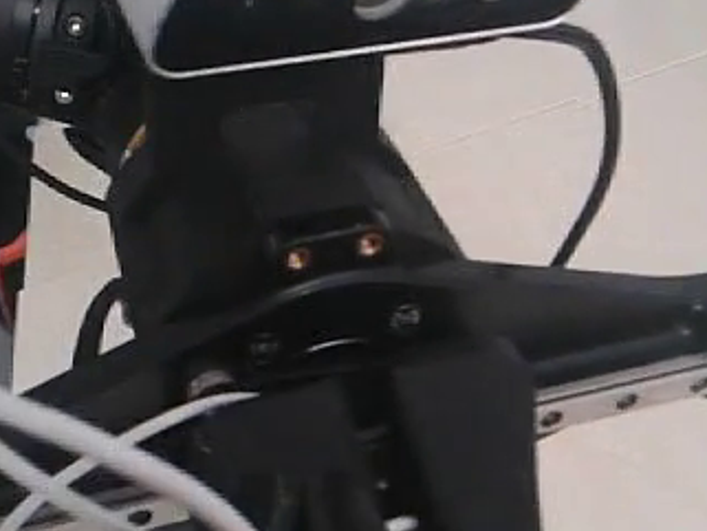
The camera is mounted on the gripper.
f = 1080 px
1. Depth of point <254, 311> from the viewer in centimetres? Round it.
I'd estimate 18 centimetres.
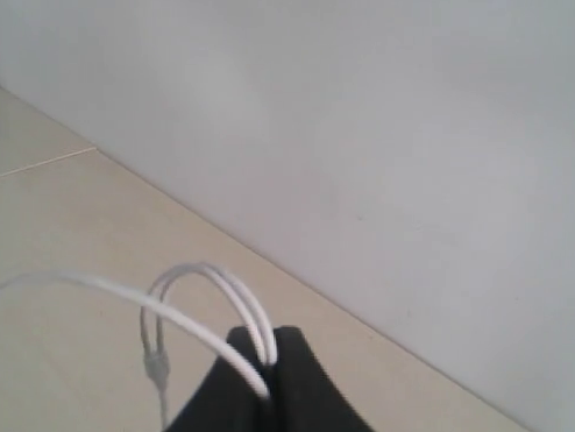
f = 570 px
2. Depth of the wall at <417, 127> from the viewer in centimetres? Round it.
I'd estimate 53 centimetres.
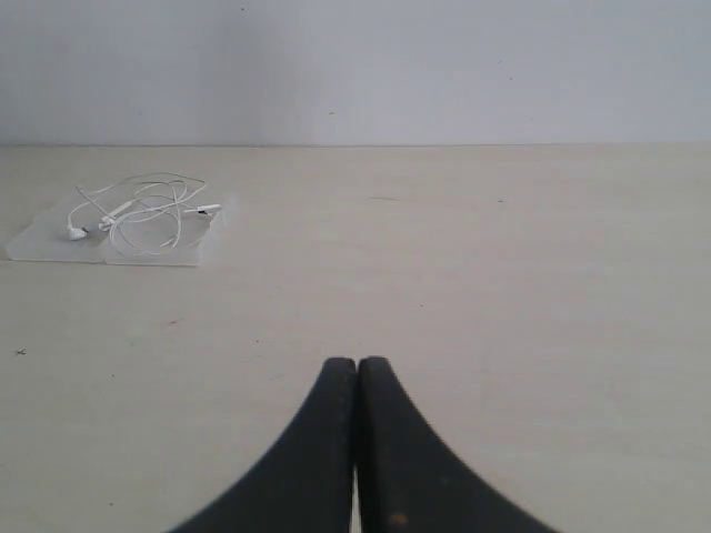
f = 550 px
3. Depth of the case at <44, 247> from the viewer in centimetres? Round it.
I'd estimate 53 centimetres.
